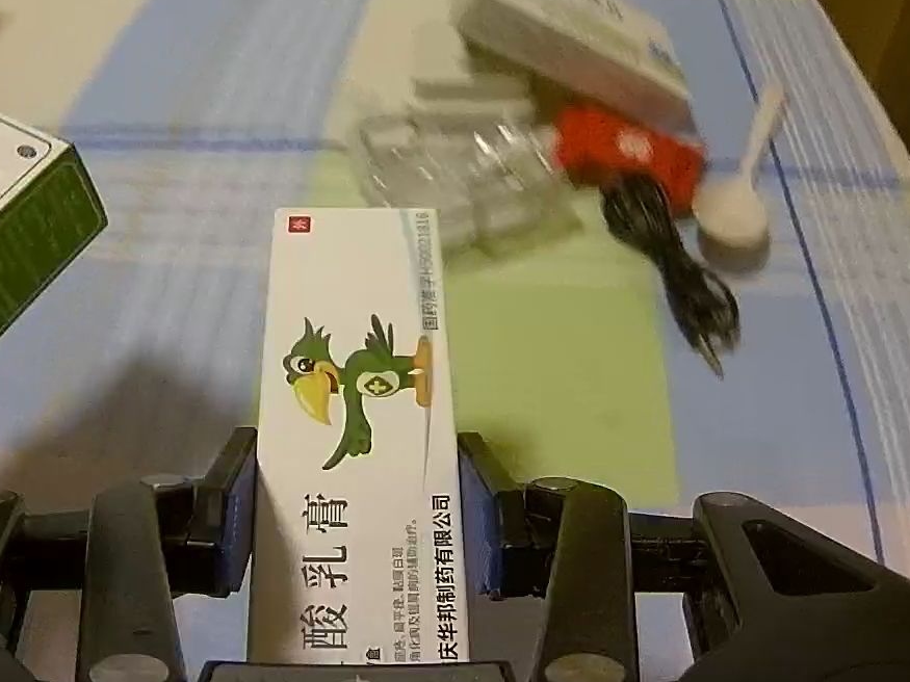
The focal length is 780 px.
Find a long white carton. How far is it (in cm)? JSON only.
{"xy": [355, 503], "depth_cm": 12.6}
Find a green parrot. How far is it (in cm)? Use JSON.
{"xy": [371, 371], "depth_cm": 14.0}
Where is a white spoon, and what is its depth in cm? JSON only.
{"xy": [730, 212], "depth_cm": 30.9}
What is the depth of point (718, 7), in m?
0.435
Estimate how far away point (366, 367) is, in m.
0.141
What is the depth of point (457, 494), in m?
0.127
